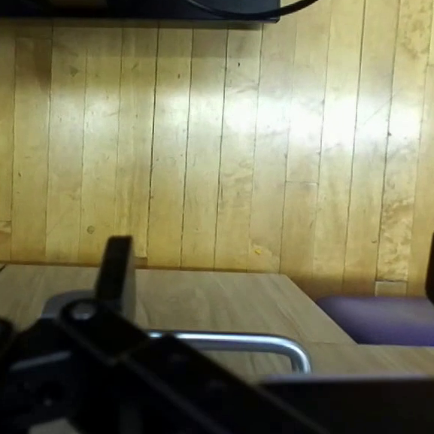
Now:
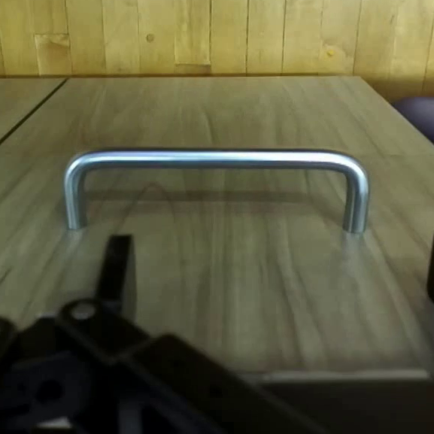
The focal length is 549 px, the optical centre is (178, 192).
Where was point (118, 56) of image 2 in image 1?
[58, 245]
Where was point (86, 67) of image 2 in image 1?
[25, 254]
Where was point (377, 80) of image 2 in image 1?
[301, 279]
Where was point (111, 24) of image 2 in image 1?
[54, 215]
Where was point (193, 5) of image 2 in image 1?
[133, 202]
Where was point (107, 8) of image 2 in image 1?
[51, 200]
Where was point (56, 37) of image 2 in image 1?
out of view
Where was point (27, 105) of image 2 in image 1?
out of view
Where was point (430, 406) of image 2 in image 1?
on the gripper
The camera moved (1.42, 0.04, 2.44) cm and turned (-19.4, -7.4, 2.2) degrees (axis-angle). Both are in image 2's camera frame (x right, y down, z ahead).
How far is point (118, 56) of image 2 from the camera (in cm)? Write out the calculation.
Match in image 1: (58, 245)
Lens distortion: small
With the camera's turn undone = (58, 245) rotated by (19.4, 7.4, -2.2) degrees = (128, 60)
Parallax in x = 128 - 118 = 10 px
Pixels from centre = 128 - 178 = -50 px
Depth = (focal length * move right - pixels from centre * move ahead) / parallax = (549 * 1.42 - (-50) * 2.44) / 10 = (779.58 - (-122)) / 10 = 901.58 / 10 = 90.2 cm
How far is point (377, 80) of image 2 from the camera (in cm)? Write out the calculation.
Match in image 1: (301, 279)
Lens distortion: small
With the camera's turn undone = (301, 279) rotated by (19.4, 7.4, -2.2) degrees = (379, 84)
Parallax in y = 84 - 80 = 4 px, too small to triangulate
Depth by eye ≈ 90.2 cm
